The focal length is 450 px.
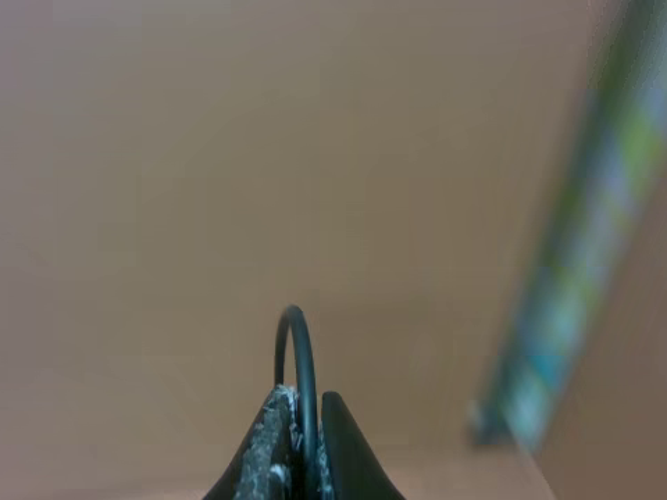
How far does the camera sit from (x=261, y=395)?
0.413 m

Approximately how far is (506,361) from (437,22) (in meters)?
0.339

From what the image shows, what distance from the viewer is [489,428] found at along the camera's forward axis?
50.9 centimetres

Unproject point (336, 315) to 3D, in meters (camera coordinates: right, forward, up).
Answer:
(0.003, 0.377, -0.055)

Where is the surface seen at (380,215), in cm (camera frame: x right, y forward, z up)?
(3.4, 33.0, 2.5)

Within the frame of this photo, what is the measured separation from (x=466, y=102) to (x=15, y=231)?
0.303m

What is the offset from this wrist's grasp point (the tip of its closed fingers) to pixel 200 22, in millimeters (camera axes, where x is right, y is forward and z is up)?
(-67, 143, 157)

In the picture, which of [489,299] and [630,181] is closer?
[630,181]

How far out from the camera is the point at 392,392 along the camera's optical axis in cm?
44.7

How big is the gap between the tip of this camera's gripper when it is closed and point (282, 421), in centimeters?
2.0

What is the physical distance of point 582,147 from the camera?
337mm

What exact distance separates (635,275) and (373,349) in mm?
210

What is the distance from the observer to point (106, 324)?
0.336 meters

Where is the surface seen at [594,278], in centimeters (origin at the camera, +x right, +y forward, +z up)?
(21.0, 37.0, -2.3)

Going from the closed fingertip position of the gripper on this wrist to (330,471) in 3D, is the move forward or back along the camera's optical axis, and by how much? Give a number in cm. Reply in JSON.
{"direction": "back", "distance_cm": 3.2}

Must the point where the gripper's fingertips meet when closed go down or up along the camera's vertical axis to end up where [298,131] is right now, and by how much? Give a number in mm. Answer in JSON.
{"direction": "up", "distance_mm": 109}

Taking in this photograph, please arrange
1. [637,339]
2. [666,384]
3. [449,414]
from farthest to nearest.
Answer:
[449,414] → [637,339] → [666,384]

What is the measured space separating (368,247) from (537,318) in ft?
0.692

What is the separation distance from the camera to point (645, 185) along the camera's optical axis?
312 millimetres

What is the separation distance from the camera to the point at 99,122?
0.256 m

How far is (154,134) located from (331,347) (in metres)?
0.229

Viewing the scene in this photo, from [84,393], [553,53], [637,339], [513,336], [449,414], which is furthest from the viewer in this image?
[449,414]

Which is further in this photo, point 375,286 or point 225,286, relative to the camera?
point 375,286

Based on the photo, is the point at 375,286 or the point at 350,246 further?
the point at 375,286

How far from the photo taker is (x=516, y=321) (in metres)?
0.428

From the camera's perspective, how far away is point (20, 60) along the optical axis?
231 mm

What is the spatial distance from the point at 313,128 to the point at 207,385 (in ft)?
0.805
